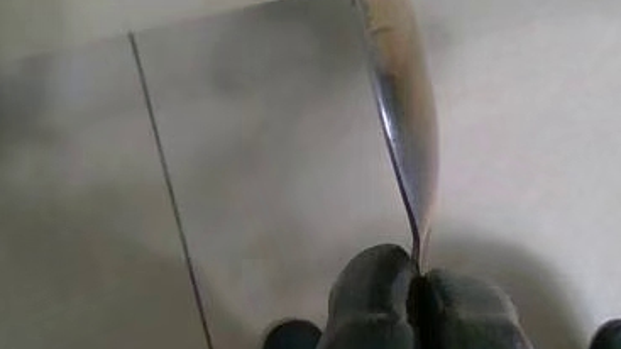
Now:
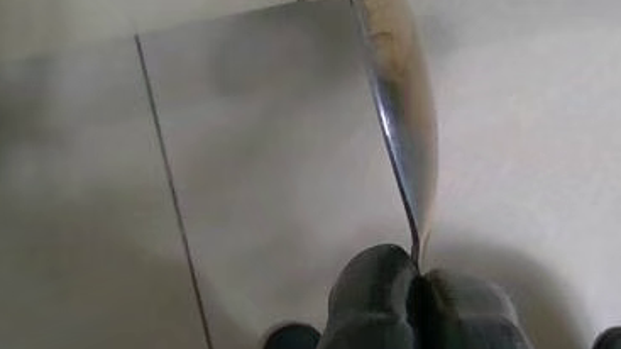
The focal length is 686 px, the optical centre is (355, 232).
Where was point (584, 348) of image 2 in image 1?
[583, 340]
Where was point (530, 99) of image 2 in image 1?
[528, 92]
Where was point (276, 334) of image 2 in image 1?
[276, 330]
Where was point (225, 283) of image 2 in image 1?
[225, 280]
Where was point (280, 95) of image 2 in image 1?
[277, 91]
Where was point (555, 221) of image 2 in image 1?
[554, 214]
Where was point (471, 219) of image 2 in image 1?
[469, 213]
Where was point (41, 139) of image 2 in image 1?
[38, 138]
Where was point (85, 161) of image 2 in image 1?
[82, 160]
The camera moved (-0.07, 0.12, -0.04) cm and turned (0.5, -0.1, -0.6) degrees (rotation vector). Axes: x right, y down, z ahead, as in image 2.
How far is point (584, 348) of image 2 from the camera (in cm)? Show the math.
Same point in image 1: (583, 340)
Lens distortion: small
With the camera's turn undone = (583, 340) rotated by (-0.5, 0.1, 0.6) degrees = (583, 349)
Shift in x = 583 - 584 = -1 px, too small to triangulate
Depth ≈ 69.2 cm
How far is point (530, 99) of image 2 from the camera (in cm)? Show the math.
Same point in image 1: (528, 92)
Lens distortion: small
With the camera's turn undone = (528, 92) rotated by (-0.5, 0.1, 0.6) degrees = (530, 100)
Shift in y = 100 - 99 = 1 px, too small to triangulate
Depth ≈ 68.5 cm
